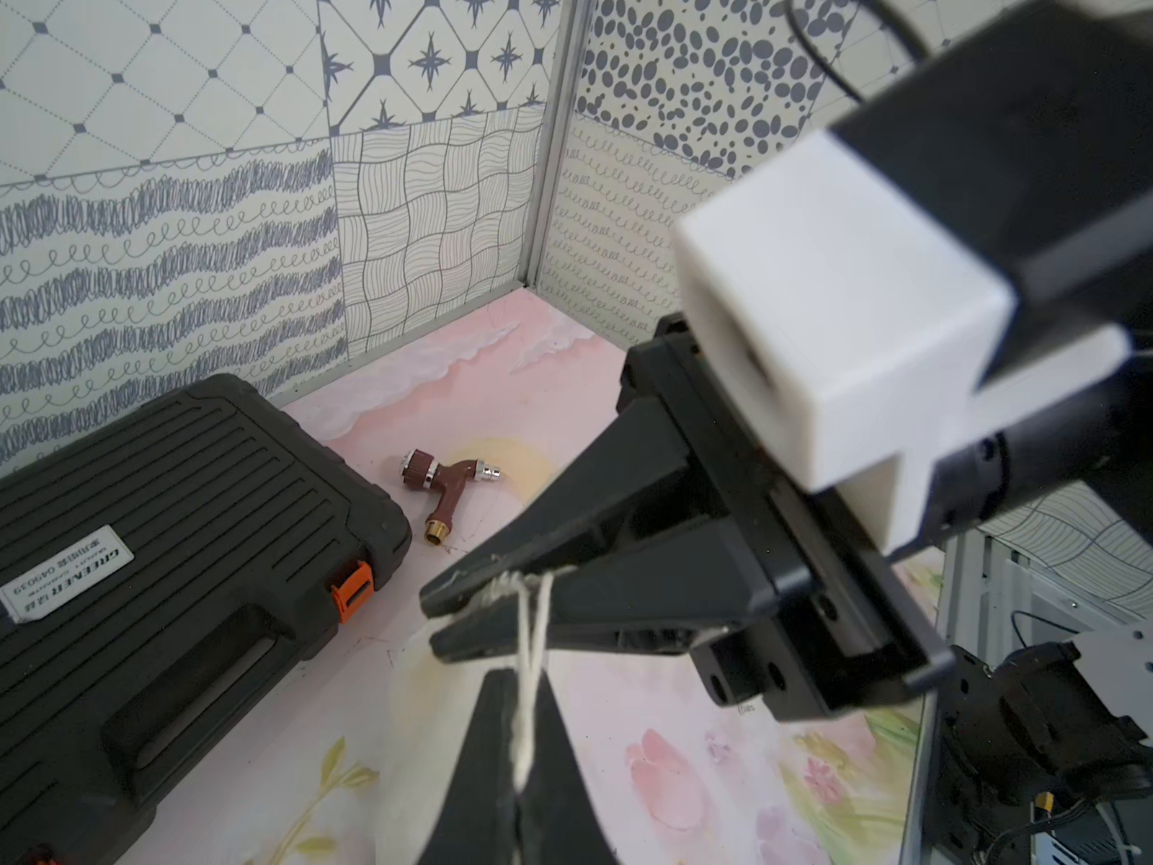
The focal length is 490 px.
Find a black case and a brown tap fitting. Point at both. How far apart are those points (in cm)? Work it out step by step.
Black case: at (3, 728), depth ≈ 28.8 cm
Brown tap fitting: at (426, 476), depth ≈ 52.7 cm
Difference across the image ≈ 23.7 cm
Depth difference = 52.7 - 28.8 = 23.9 cm
Straight-line distance = √(difference across the image² + depth difference²) = √(23.7² + 23.9²) = 33.7 cm
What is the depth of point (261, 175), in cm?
47.1
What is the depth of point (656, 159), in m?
0.709
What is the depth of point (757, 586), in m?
0.108
